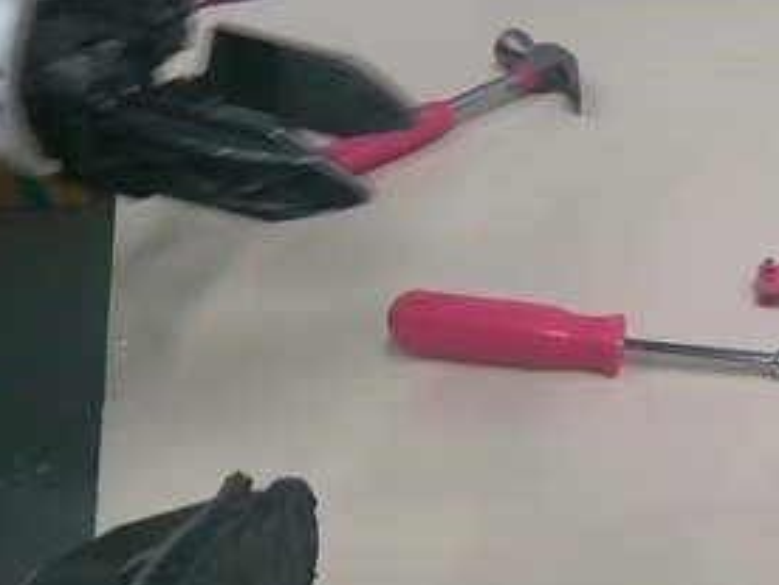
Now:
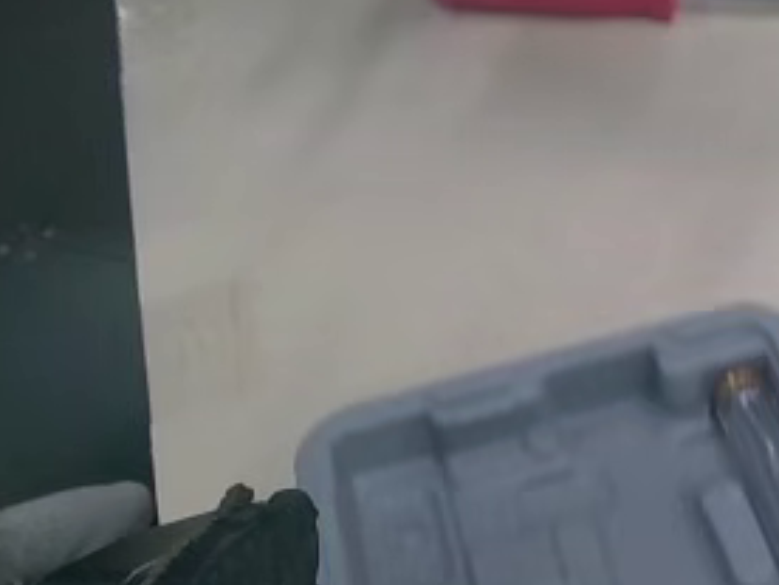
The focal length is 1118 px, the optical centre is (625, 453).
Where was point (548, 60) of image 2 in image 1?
[500, 413]
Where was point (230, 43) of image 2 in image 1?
[208, 381]
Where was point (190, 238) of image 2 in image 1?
hidden
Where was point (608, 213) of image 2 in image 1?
[542, 572]
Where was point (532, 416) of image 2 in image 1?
out of view
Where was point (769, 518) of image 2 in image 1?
out of view
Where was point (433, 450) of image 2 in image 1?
out of view
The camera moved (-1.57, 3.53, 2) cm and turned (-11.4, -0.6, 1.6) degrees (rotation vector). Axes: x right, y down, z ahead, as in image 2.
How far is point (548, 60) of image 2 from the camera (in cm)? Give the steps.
Same point in image 1: (500, 413)
Lens distortion: small
With the camera's turn undone = (500, 413) rotated by (11.4, 0.6, -1.6) degrees = (504, 189)
Parallax in y = 189 - 60 = 129 px
Pixels from centre = 189 - 453 = -264 px
Depth = (focal length * move down - pixels from centre * move ahead) / parallax = (1118 * 3.53 - (-264) * 2) / 129 = (3946.54 - (-528)) / 129 = 4474.54 / 129 = 34.7 cm
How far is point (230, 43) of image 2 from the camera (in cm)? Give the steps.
Same point in image 1: (208, 381)
Lens distortion: small
With the camera's turn undone = (208, 381) rotated by (11.4, 0.6, -1.6) degrees = (203, 165)
Parallax in y = 165 - 43 = 122 px
Pixels from centre = 165 - 453 = -288 px
Depth = (focal length * move down - pixels from centre * move ahead) / parallax = (1118 * 3.53 - (-288) * 2) / 122 = (3946.54 - (-576)) / 122 = 4522.54 / 122 = 37.1 cm
